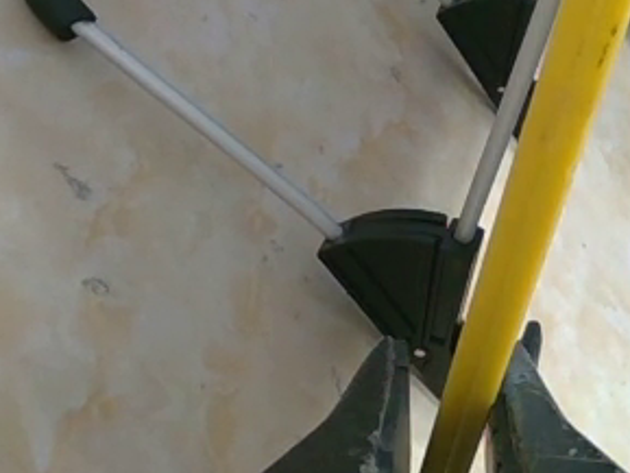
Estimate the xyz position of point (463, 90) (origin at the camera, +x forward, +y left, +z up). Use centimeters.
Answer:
(37.0, -5.9, 5.8)

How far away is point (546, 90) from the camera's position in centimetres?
8.6

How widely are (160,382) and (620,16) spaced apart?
15.0 centimetres

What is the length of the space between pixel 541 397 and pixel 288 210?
0.511ft

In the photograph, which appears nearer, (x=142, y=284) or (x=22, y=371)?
(x=22, y=371)

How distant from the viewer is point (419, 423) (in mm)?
257

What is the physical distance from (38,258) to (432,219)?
0.097m

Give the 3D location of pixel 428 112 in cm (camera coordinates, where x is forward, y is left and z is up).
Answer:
(34.4, -4.2, 4.6)

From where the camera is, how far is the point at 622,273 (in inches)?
15.50

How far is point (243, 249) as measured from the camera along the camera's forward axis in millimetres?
244

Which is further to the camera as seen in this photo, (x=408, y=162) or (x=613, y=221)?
(x=613, y=221)

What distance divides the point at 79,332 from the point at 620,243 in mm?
276

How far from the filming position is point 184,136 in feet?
0.820

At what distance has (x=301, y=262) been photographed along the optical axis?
10.15 inches

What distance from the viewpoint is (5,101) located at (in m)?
0.216

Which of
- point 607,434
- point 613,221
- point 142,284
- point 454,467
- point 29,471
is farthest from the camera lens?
point 613,221

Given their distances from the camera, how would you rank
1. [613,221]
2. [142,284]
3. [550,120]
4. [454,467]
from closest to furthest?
[550,120] < [454,467] < [142,284] < [613,221]

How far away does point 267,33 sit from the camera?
29.6 centimetres

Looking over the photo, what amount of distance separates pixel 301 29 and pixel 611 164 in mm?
202

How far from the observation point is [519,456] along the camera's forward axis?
0.094m

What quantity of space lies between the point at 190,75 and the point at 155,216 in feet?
0.171

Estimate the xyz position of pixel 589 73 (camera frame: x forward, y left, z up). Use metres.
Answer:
(0.084, -0.025, 0.015)

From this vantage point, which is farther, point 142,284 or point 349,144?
point 349,144
